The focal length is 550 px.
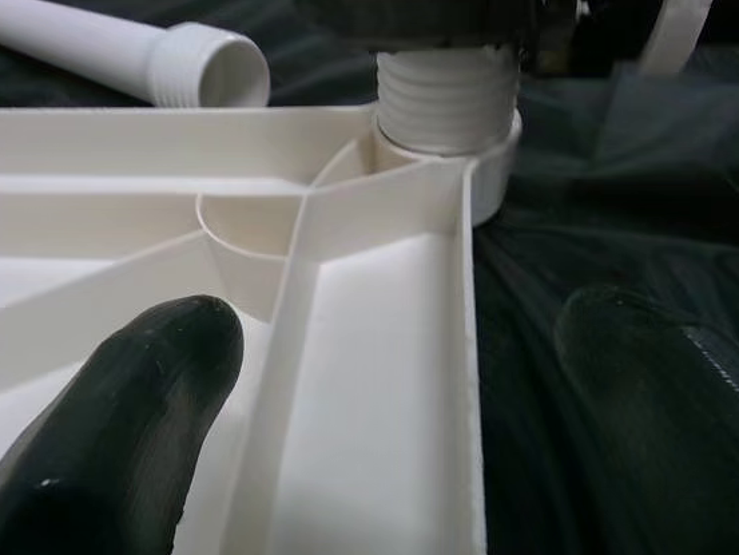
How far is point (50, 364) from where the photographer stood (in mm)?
164

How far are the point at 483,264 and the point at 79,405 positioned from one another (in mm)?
158

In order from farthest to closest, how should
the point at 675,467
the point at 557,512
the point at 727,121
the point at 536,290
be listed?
the point at 727,121, the point at 536,290, the point at 557,512, the point at 675,467

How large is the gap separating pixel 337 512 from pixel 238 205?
4.46 inches

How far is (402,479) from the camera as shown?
0.435 ft

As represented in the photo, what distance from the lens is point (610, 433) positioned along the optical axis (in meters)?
0.085

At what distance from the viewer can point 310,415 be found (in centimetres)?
14.7

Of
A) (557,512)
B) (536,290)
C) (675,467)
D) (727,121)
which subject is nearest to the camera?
(675,467)

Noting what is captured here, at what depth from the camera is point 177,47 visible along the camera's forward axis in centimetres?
24.8

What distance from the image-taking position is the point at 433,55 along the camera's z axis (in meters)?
0.159

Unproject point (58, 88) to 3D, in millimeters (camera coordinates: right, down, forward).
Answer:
(-168, -102, 285)

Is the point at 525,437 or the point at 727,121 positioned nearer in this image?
the point at 525,437

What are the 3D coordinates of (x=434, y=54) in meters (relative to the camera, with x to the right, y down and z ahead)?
(0.019, -0.065, 0.159)

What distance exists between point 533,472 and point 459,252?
68 mm

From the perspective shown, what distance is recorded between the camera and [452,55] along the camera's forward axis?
0.158m

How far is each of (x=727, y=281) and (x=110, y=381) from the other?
0.197m

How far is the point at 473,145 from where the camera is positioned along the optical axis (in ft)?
0.595

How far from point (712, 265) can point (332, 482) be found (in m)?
0.153

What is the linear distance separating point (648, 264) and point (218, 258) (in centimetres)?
15.0

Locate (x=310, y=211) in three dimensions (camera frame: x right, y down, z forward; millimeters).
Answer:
(-19, -21, 177)

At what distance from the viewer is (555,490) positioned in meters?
0.135

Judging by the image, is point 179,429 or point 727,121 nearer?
point 179,429

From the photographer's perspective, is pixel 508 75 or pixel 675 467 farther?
pixel 508 75
